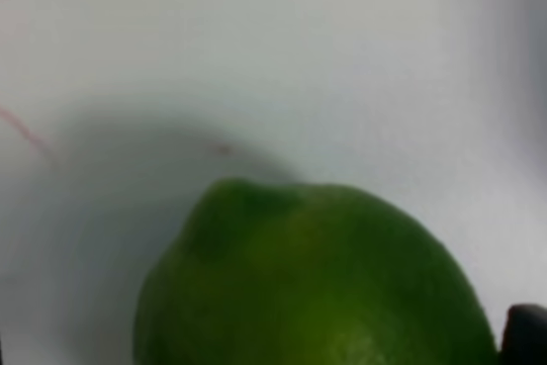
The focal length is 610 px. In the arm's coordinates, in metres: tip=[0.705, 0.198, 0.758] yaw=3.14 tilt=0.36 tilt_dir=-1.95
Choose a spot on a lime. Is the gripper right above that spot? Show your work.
Lime: pixel (314, 313)
Going straight down, the gripper lands at: (245, 341)
Error right in the picture ≈ 0.005 m
Error up in the picture ≈ 0.014 m
Picture right, in the arm's axes = (cos(yaw), sin(yaw)) = (cos(3.14), sin(3.14)) = (-1.000, 0.002)
Picture up, in the arm's axes = (-sin(yaw), cos(yaw)) = (-0.002, -1.000)
Move = error right × picture right + error up × picture up = 0.005 × (-1.000, 0.002) + 0.014 × (-0.002, -1.000) = (-0.005, -0.014) m
New position = tip + move = (0.705, 0.198) + (-0.005, -0.014) = (0.700, 0.184) m
Length of the move = √((-0.005)² + (-0.014)²) = 0.015 m
Lined up (within 0.02 m)? 0.015 < 0.02, so yes
